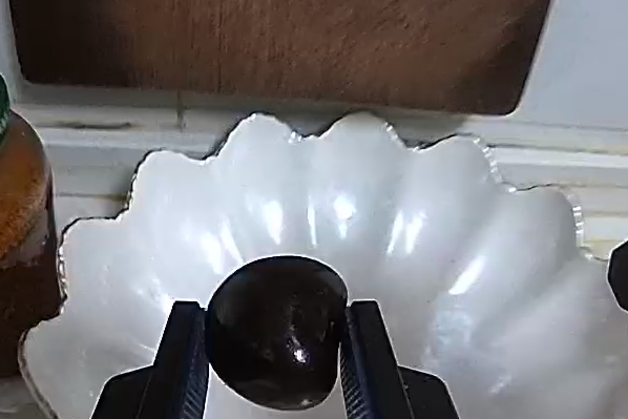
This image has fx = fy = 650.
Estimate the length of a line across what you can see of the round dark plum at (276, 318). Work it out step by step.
Physical size ≈ 2.9 cm
Endpoints: (276, 256), (276, 410)
Apparent size = 410 − 256 = 154 px
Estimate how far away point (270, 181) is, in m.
0.358
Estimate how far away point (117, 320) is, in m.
0.292
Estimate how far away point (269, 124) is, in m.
0.357
